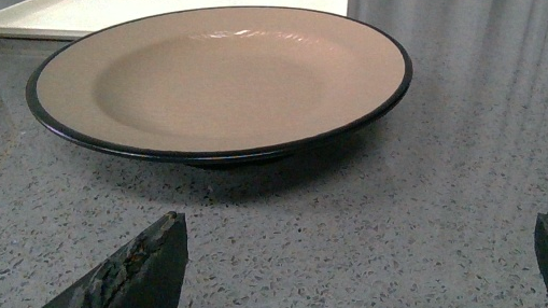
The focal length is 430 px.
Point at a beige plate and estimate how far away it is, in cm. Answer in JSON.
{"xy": [222, 85], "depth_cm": 30.0}
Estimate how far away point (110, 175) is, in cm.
24.1
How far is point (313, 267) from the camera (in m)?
0.186
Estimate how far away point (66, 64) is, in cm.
25.9
